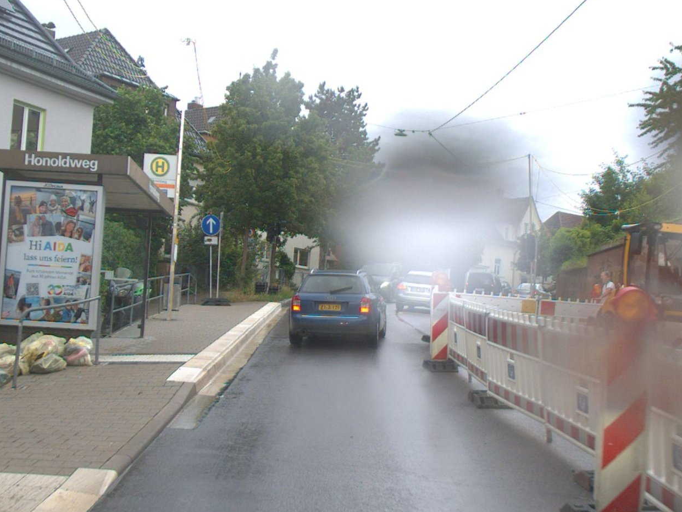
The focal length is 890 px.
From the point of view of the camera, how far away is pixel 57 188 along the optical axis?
12.0 m

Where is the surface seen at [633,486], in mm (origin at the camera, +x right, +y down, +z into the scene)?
(1755, 1318, 5292)

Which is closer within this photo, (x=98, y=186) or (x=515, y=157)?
(x=98, y=186)

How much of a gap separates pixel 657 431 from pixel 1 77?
1986cm

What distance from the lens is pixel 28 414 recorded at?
8661 millimetres

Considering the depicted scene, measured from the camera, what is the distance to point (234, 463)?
23.2 feet

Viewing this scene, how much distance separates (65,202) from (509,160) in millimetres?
25569

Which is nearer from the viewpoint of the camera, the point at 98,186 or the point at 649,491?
the point at 649,491

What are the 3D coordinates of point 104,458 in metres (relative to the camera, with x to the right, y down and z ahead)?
(-1.83, 1.49, 6.84)

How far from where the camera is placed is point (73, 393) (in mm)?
9953

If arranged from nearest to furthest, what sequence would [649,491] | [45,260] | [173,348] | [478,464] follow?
[649,491], [478,464], [45,260], [173,348]

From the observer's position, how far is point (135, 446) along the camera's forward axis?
7.33 meters

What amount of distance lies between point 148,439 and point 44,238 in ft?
17.2

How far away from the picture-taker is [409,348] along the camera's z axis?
1713cm

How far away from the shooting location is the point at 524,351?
8.96m

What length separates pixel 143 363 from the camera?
468 inches

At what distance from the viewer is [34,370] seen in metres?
11.1

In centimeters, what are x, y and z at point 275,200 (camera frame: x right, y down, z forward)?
(-236, -191, 3210)

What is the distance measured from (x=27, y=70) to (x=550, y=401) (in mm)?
17529

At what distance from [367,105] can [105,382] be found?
5799 centimetres

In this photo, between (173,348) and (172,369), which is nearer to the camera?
(172,369)

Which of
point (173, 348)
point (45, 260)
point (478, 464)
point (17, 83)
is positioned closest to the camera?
point (478, 464)

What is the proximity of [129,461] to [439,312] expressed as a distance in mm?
7846
